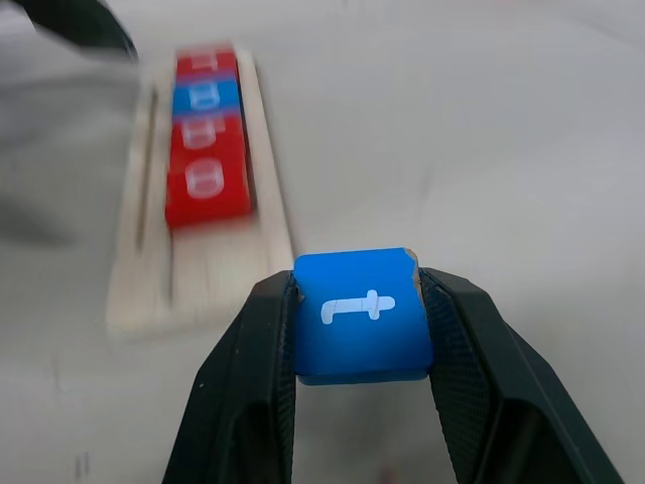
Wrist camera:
1. Which is closer: point 394,344, point 278,159?
point 394,344
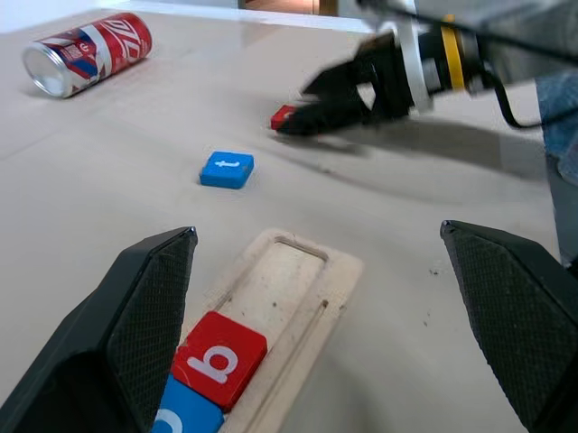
2. Which is closer: point 23,161, point 360,325?
point 360,325
